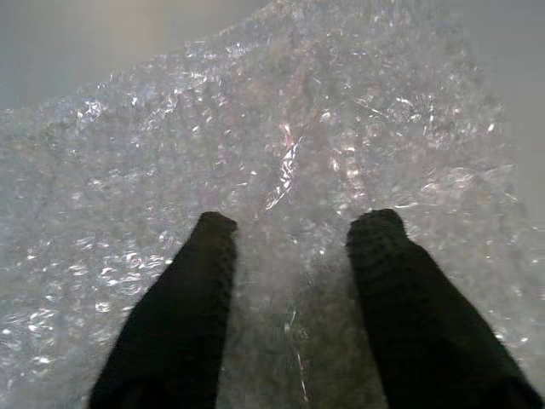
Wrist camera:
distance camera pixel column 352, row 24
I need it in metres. It's 0.125 metres away.
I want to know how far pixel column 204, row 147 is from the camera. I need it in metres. 0.118 metres from the camera.
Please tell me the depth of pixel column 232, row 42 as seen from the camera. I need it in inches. 5.1 inches or so.
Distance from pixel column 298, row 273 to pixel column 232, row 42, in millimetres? Just about 90 millimetres.
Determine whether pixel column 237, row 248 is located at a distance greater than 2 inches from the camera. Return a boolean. true
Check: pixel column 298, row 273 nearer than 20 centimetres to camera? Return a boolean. true
